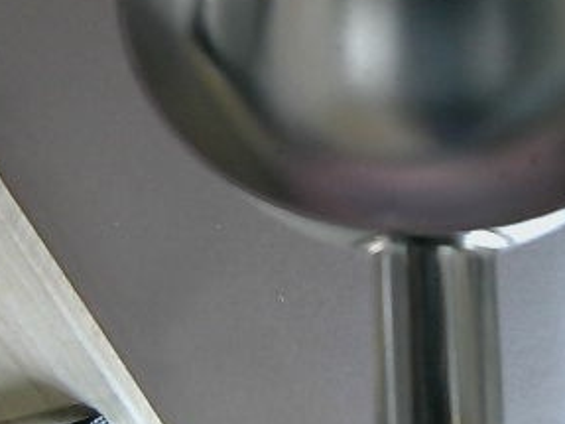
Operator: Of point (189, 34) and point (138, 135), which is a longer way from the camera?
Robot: point (138, 135)
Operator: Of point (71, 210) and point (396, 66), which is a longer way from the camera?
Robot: point (71, 210)
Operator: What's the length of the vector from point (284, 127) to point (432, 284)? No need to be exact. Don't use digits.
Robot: thirty-four millimetres
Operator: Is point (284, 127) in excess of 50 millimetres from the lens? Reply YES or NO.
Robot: YES
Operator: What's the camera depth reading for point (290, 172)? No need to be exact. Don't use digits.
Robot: one hundred twenty-eight millimetres
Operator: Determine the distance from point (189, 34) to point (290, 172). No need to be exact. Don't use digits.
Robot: twenty-seven millimetres
